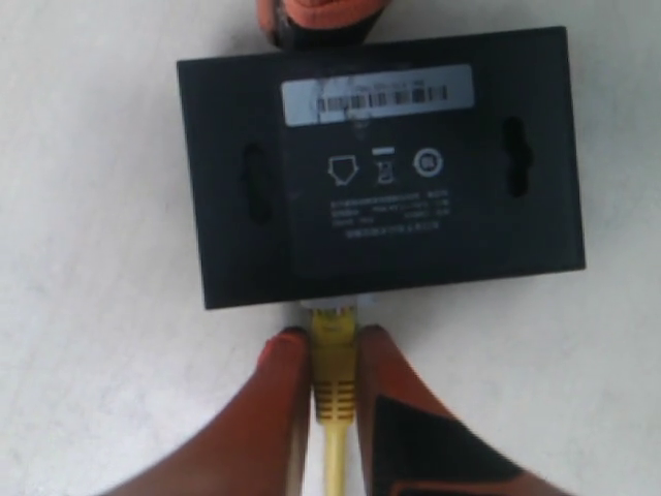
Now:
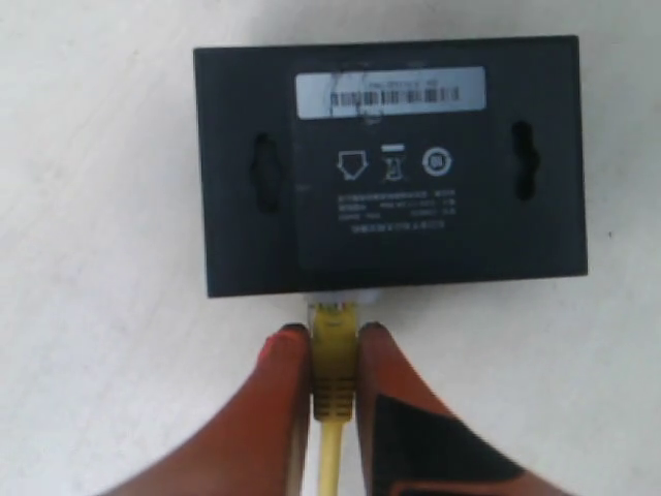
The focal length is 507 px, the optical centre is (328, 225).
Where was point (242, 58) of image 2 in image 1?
moved
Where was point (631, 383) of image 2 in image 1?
[583, 309]
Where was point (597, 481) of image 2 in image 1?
[553, 413]
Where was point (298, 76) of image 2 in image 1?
moved
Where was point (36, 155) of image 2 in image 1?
out of view
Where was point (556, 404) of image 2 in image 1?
[504, 338]
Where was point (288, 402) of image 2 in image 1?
on the gripper
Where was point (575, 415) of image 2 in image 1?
[525, 348]
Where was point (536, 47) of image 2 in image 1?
moved
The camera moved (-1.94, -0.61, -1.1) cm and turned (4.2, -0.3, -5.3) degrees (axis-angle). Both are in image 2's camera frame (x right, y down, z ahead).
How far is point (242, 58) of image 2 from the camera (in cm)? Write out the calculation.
In image 1: it moved, so can't triangulate
Depth by eye ≈ 9.6 cm
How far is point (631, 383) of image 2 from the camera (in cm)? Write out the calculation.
In image 1: (583, 309)
Lens distortion: small
With the camera's turn undone = (583, 309) rotated by (-4.2, 0.3, 5.3) degrees = (580, 372)
Parallax in x = 580 - 631 = -51 px
Pixels from centre = 580 - 328 = 252 px
Depth = (focal length * move right - pixels from centre * move ahead) / parallax = (507 * (-1.94) - 252 * (-1.1)) / (-51) = (-983.58 - (-277.2)) / (-51) = -706.38 / (-51) = 13.9 cm
